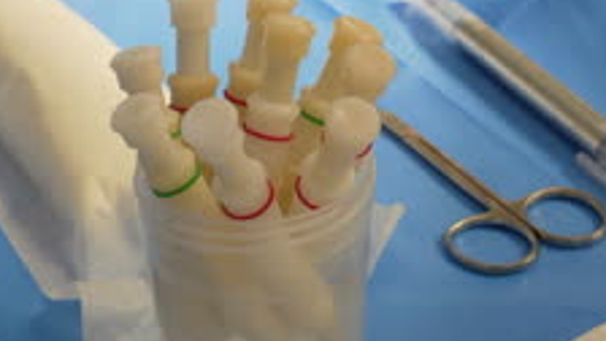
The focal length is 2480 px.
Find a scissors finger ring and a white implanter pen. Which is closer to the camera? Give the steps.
Scissors finger ring: pixel (488, 263), depth ≈ 87.8 cm
White implanter pen: pixel (193, 44), depth ≈ 78.0 cm
Depths: 78.0 < 87.8
Closer to the camera: white implanter pen
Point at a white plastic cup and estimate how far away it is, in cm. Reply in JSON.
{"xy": [261, 317], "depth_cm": 78.2}
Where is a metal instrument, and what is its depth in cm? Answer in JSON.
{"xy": [564, 112], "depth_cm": 93.5}
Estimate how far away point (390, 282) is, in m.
0.878
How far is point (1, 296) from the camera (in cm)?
87.6
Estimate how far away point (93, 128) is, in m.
0.898
